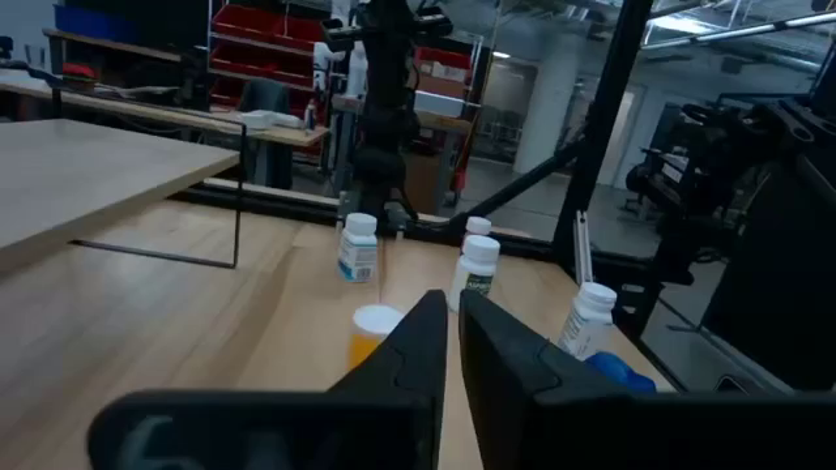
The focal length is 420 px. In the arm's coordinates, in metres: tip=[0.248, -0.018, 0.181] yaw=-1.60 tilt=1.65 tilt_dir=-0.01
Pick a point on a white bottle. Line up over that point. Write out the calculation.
White bottle: pixel (477, 261)
Spot straight below the gripper: below the picture
Error right in the picture ≈ 0.080 m
Error up in the picture ≈ 0.386 m
Picture right, in the arm's axes = (cos(yaw), sin(yaw)) = (cos(-1.60), sin(-1.60)) = (-0.029, -1.000)
Picture up, in the arm's axes = (-sin(yaw), cos(yaw)) = (1.000, -0.029)
Move = error right × picture right + error up × picture up = 0.080 × (-0.029, -1.000) + 0.386 × (1.000, -0.029) = (0.384, -0.091) m
Target = tip + move = (0.248, -0.018) + (0.384, -0.091) = (0.632, -0.109) m
Length of the move = √(0.384² + (-0.091)²) = 0.395 m
Already lined up (within 0.02 m)? 0.395 ≥ 0.02, so no
